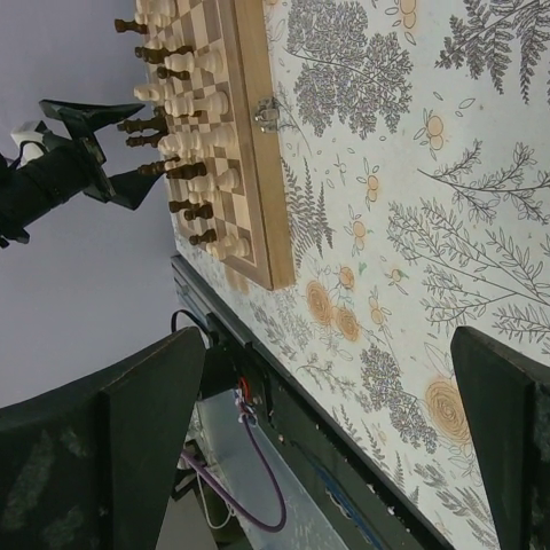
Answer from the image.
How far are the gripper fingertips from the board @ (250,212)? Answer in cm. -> Approx. 25.8cm.
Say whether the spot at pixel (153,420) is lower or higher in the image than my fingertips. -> Lower.
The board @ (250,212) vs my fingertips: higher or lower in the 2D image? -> Higher.
